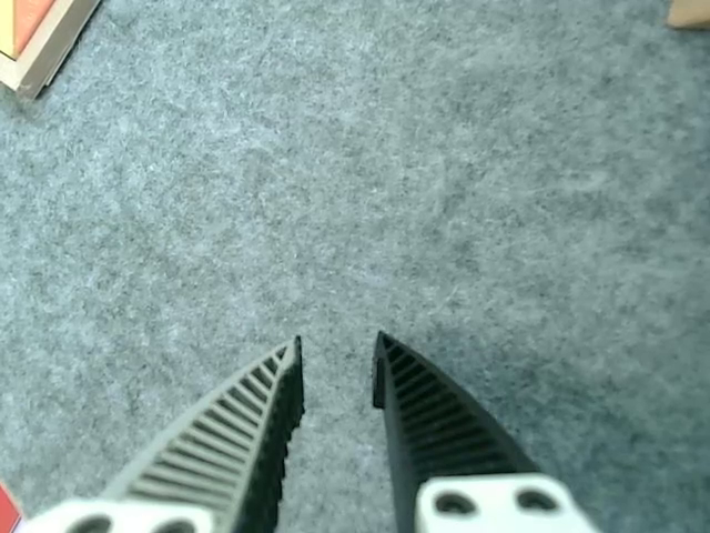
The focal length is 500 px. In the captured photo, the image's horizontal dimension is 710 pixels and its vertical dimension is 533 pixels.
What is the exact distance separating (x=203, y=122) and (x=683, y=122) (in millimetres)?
155

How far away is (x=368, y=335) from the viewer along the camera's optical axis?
154 millimetres

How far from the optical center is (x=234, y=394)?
10.6cm

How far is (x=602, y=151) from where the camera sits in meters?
0.14

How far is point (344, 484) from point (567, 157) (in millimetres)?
115

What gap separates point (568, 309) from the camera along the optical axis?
0.14 m

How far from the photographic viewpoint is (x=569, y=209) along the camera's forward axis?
143 millimetres

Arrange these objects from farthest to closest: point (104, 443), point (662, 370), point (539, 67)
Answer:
point (104, 443)
point (539, 67)
point (662, 370)

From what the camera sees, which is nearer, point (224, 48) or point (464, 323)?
point (464, 323)

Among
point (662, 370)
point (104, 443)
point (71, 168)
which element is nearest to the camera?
point (662, 370)

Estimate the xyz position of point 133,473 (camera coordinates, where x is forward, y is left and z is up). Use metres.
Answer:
(0.083, 0.036, -0.034)

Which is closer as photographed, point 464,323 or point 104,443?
point 464,323

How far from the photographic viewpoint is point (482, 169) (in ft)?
0.50

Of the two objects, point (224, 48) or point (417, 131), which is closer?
point (417, 131)

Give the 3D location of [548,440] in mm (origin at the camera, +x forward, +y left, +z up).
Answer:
(135, -52, -46)

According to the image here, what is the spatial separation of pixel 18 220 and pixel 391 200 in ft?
0.50

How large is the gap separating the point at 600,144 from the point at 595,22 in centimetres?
3.9

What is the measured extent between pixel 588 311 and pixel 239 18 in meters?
0.16

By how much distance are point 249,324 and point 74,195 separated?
9.2 centimetres

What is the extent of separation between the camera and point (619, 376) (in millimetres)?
132

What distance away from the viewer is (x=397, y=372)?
11.4 cm

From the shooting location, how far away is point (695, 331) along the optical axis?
0.422 ft

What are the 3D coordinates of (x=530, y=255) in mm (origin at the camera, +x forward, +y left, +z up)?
(144, -50, 4)
